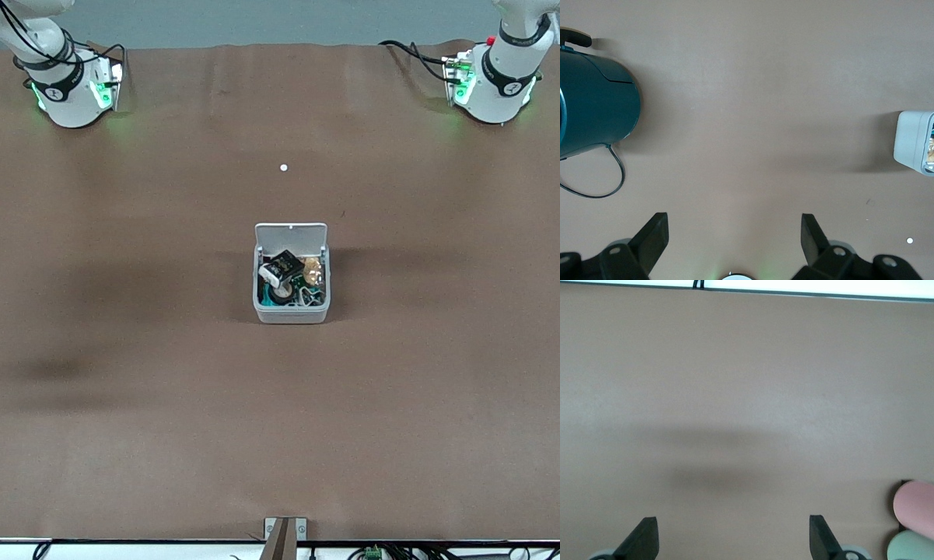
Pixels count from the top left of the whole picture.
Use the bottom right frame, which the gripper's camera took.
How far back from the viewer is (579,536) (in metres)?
0.45

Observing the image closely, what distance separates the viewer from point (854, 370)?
0.42m

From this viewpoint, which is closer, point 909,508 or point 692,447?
point 909,508

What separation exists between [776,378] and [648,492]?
296mm

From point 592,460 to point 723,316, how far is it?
0.34 metres

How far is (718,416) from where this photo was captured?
0.44 metres

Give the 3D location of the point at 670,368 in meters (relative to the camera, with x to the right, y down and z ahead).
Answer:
(-0.132, -0.090, 0.449)

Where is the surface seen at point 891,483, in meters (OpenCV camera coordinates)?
(0.239, 0.105, 0.414)

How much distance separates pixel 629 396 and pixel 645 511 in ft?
0.66

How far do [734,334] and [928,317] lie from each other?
0.32 meters

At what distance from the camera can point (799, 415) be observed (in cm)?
43.0

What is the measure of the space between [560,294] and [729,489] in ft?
1.51

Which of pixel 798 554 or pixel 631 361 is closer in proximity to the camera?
pixel 798 554

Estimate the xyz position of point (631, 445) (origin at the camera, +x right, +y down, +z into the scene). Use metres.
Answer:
(-0.202, 0.045, 0.450)

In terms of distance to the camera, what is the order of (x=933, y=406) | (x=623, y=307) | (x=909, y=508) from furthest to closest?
1. (x=623, y=307)
2. (x=933, y=406)
3. (x=909, y=508)

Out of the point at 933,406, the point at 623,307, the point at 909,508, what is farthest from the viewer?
the point at 623,307

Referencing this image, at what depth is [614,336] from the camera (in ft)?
1.50

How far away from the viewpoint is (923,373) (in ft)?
1.36

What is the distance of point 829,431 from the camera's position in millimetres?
425

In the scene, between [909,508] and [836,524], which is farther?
[836,524]

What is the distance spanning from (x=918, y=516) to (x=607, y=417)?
51.5cm

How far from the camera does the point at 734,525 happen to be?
17.00 inches

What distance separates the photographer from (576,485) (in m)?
0.46
